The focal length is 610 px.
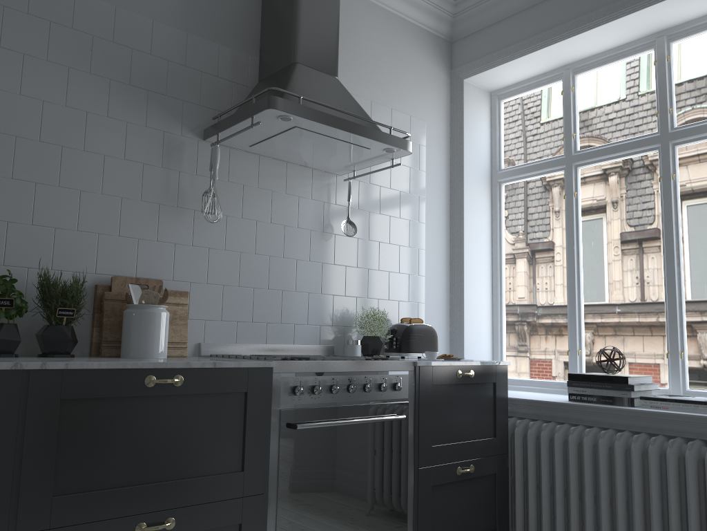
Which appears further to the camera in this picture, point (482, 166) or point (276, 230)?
point (482, 166)

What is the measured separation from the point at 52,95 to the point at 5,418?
1.35 meters

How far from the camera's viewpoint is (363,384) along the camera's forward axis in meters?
2.60

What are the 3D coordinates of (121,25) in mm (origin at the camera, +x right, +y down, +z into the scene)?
(-1008, -1044, 2664)

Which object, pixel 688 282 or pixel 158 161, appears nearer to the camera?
pixel 158 161

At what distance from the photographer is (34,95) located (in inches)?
94.8

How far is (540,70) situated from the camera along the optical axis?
3.92m

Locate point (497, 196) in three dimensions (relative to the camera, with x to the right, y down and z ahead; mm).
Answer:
(978, -471, 4158)

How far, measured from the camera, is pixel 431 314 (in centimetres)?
382

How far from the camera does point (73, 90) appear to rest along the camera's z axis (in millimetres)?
2507

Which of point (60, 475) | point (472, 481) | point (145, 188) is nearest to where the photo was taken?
point (60, 475)

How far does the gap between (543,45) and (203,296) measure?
8.08 feet

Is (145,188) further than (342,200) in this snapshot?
No

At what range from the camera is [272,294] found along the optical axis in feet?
10.0

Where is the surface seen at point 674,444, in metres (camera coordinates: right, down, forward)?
(1.39, 0.78, 2.66)

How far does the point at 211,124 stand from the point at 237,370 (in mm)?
1291

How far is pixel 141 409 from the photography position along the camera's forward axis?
197 centimetres

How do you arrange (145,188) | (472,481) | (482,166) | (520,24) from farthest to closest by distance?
(482,166) > (520,24) > (472,481) > (145,188)

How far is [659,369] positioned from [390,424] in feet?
5.26

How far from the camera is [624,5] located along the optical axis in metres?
3.26

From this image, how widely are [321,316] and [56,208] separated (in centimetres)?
139

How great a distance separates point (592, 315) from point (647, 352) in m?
0.37

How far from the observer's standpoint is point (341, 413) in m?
2.50
